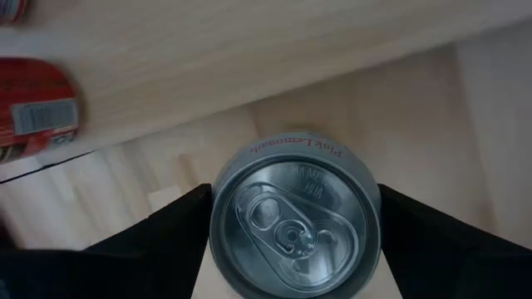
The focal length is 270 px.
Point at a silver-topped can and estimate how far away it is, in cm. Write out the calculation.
Location: (296, 231)
Edge pixels: (212, 215), (378, 215)
Span in the image = 378 - 212 = 166 px
Physical span ~ 5.2 cm
Depth = focal length * physical span / span in the image = 270 * 5.2 / 166 = 8.5 cm
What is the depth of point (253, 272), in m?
0.088
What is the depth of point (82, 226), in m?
0.294
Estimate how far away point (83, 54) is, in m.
0.176
